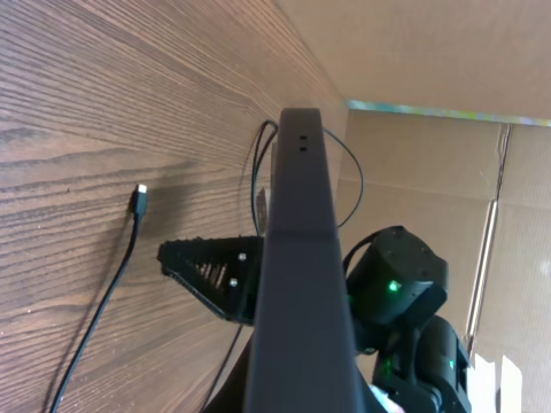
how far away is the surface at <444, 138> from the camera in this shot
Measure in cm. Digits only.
102.1
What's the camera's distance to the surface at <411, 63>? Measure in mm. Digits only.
702
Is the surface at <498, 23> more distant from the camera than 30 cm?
Yes
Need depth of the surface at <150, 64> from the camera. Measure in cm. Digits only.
33.9
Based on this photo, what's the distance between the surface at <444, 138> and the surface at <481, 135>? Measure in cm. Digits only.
9.6
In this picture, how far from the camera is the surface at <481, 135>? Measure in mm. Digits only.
985
